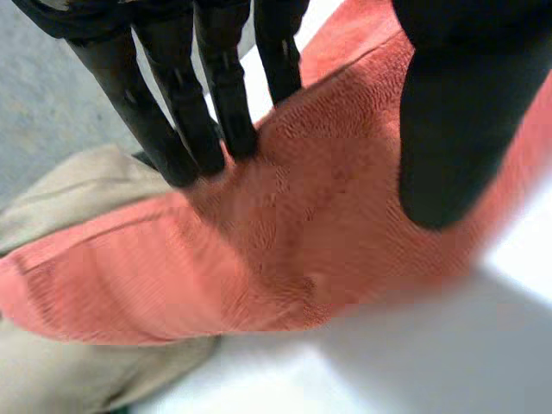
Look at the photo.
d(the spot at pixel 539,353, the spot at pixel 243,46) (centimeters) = 63.5
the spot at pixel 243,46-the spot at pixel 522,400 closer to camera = spot at pixel 522,400
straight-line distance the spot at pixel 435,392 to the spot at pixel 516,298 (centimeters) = 5.0
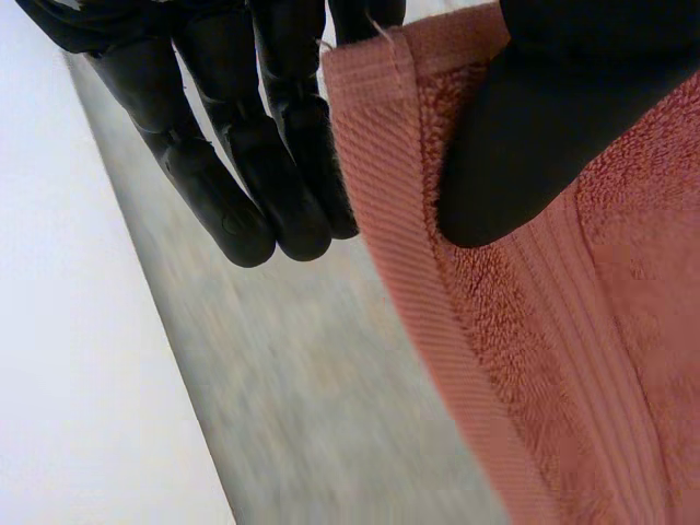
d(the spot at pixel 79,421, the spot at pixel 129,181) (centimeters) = 32.6
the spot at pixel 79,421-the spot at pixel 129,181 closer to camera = spot at pixel 79,421
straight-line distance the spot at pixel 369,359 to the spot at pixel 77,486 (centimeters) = 33.1
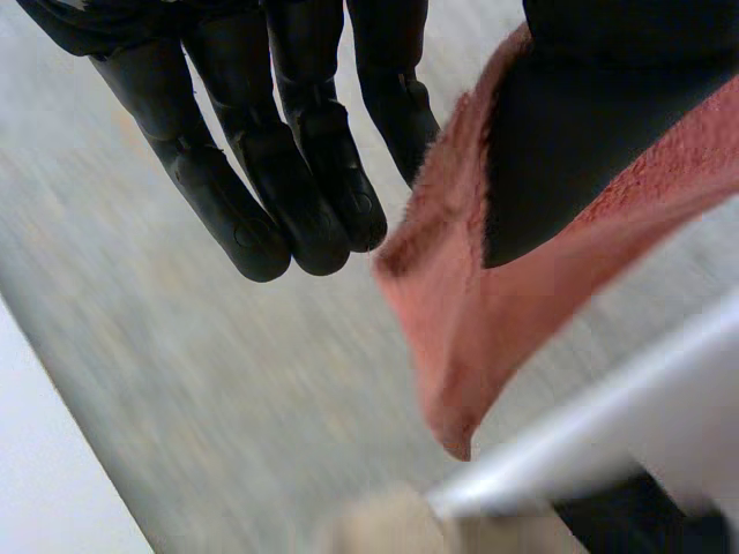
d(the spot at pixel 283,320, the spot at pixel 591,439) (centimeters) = 38.2
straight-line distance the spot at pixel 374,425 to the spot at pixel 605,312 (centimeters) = 33.5
